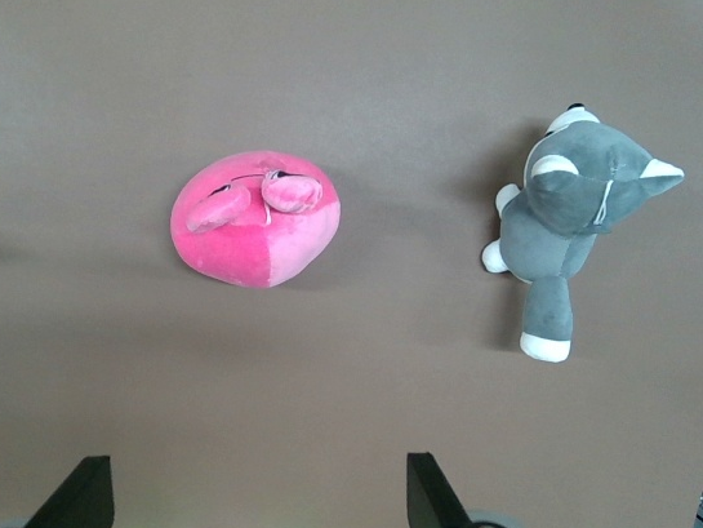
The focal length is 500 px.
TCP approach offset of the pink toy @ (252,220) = 33 centimeters.
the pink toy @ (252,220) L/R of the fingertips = Left.
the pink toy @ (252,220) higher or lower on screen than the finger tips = Higher.
